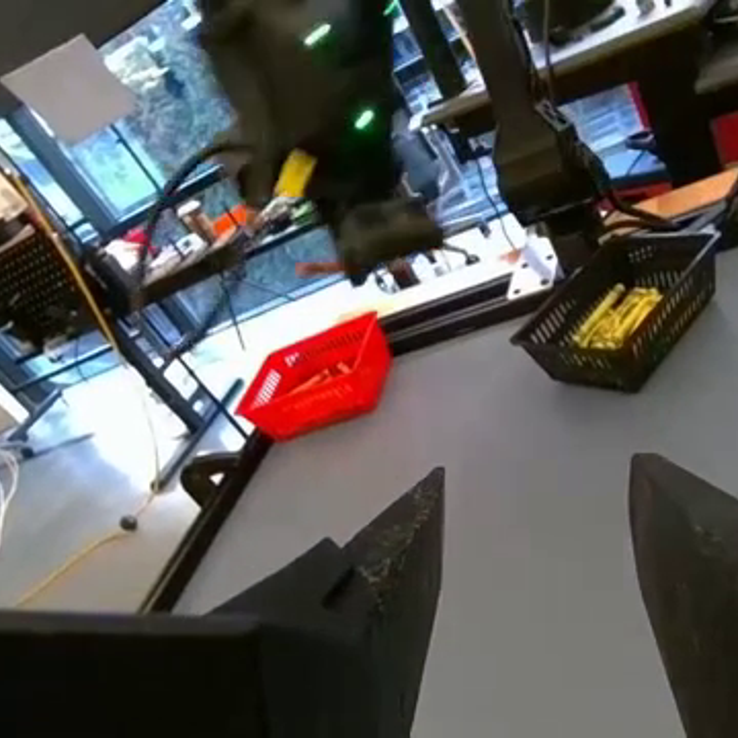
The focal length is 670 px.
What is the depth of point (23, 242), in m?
2.123
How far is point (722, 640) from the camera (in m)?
0.073
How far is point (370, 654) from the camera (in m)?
0.062
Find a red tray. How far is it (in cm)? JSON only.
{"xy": [292, 402], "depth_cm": 67.9}
